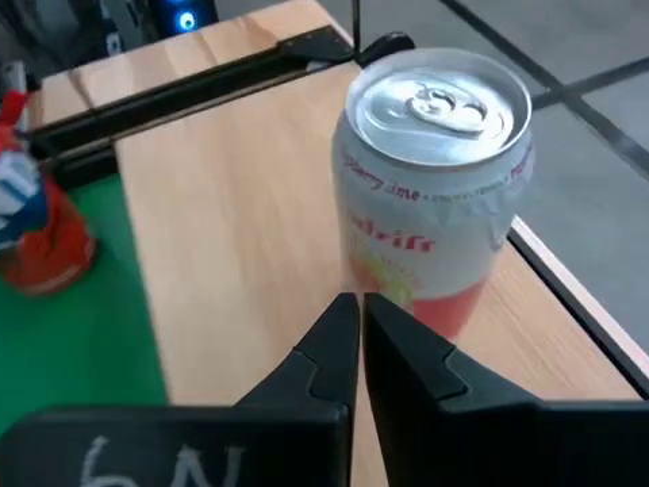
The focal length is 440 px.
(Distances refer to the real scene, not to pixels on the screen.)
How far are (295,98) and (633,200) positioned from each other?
4.282 ft

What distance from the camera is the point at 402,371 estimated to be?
73 millimetres

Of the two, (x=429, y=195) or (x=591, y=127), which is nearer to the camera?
(x=429, y=195)

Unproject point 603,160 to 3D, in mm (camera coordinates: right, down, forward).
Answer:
(871, -259, 1354)

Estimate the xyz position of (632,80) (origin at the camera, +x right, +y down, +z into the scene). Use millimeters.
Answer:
(1106, -585, 1553)

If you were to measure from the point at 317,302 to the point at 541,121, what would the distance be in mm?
1518

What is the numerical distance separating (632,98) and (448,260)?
1.774 m

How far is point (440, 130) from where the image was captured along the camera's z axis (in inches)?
4.99

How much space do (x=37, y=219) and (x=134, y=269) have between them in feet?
0.226

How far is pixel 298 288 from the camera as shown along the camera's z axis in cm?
23.7

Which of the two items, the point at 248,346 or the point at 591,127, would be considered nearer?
the point at 248,346

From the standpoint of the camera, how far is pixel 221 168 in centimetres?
29.4

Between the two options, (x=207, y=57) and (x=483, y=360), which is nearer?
(x=483, y=360)

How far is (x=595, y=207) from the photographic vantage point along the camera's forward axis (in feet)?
4.131

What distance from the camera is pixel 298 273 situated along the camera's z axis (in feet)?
0.793

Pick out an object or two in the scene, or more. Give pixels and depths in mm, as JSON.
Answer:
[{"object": "wood shelf", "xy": [233, 244], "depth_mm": 257}, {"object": "pale can", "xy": [431, 190], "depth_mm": 124}]

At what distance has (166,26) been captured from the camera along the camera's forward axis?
1.603 m

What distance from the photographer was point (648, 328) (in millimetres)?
1049
